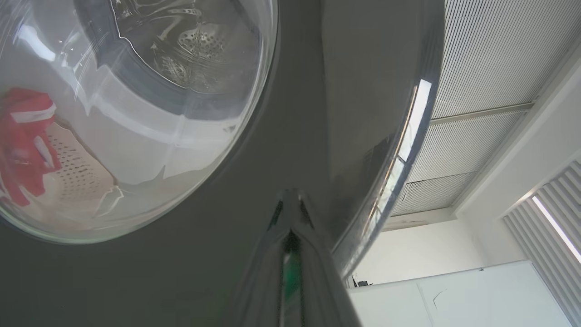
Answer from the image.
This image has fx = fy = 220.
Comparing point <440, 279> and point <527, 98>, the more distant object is point <527, 98>.
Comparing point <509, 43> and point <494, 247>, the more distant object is point <494, 247>.
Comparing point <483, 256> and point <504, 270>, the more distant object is point <483, 256>.
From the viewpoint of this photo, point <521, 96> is 1.71 meters away.
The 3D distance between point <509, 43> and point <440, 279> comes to 1.60 meters.
